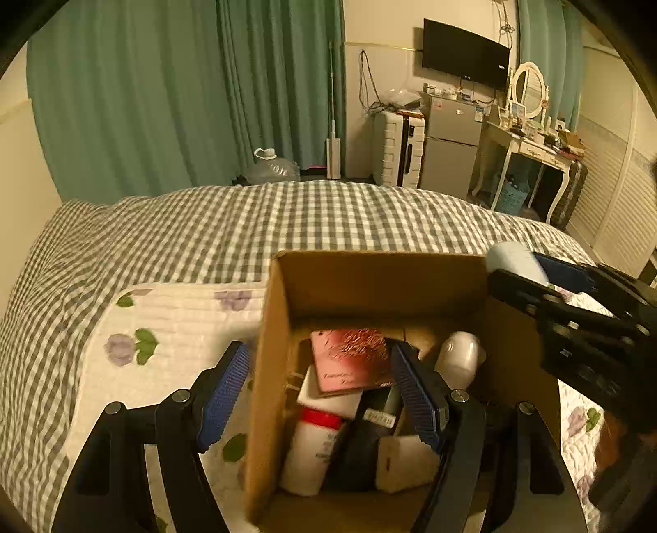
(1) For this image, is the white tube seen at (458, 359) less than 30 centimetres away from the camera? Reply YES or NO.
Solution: YES.
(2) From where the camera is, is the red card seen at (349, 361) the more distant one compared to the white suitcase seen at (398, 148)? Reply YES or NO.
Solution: NO.
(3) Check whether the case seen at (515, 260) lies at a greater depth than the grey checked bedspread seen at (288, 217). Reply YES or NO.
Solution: NO.
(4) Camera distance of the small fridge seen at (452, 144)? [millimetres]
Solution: Maybe 1332 millimetres.
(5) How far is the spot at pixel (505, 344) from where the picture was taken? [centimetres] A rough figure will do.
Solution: Close to 19 centimetres.
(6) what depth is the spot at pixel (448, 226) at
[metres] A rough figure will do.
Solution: I'd estimate 0.34 metres.
